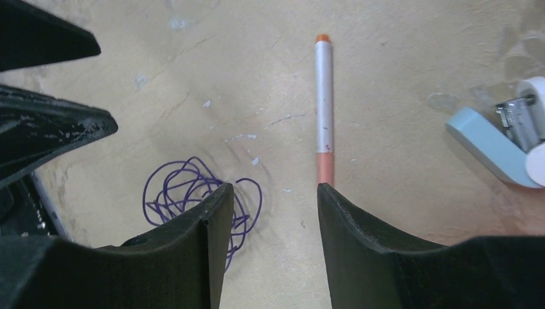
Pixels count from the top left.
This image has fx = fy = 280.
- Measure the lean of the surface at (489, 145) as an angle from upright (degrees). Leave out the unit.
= 81
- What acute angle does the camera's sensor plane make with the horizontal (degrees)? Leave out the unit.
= 19
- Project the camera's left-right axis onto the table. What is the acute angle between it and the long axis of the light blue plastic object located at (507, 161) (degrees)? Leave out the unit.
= 48
